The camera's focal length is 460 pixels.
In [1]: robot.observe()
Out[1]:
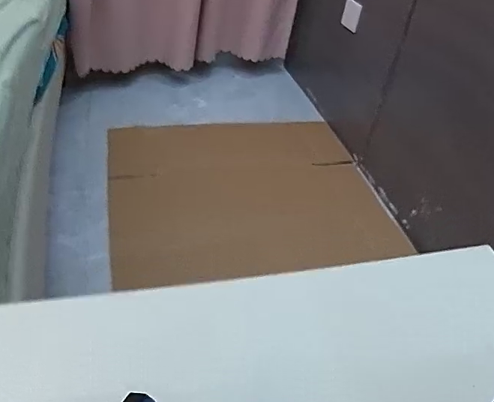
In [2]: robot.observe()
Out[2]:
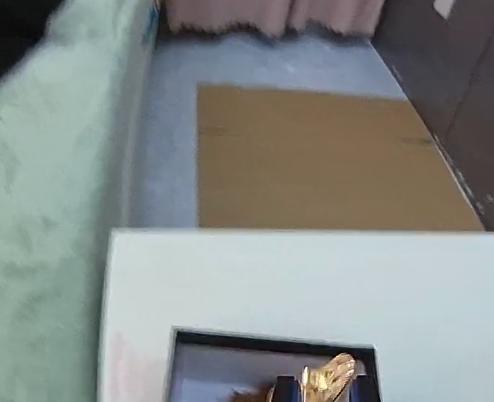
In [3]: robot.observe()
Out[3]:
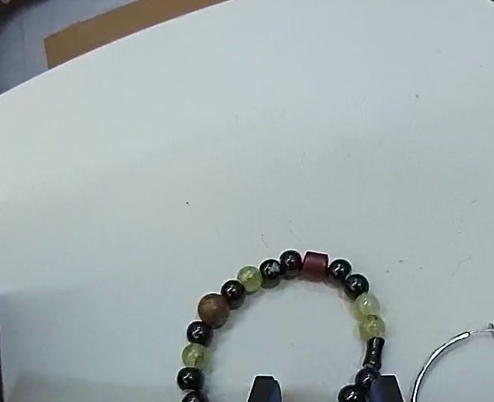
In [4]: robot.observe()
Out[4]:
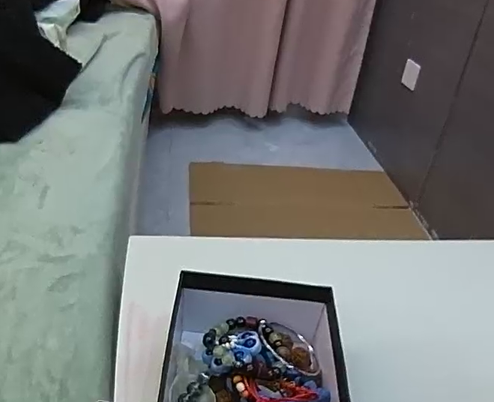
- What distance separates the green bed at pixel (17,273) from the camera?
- ~36.5 cm
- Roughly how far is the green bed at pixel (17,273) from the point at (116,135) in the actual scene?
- ~31.1 cm
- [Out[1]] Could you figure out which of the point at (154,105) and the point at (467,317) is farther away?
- the point at (154,105)
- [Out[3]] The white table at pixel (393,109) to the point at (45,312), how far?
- ~16.0 cm
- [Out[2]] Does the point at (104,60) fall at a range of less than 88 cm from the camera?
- yes
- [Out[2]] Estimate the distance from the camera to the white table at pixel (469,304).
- ~32.1 cm
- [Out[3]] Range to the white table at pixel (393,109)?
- ~18.9 cm
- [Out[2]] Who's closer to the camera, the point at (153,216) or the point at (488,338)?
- the point at (488,338)
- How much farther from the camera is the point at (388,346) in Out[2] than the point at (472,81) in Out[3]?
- 9.4 cm
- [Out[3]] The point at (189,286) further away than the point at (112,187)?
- no
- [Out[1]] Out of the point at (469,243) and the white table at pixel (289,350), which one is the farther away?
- the point at (469,243)
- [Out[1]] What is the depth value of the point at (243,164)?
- ~125.3 cm
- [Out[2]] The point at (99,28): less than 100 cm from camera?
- yes
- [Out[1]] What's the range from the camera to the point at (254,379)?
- ~27.0 cm
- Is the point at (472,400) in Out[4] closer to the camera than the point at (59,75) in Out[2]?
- yes
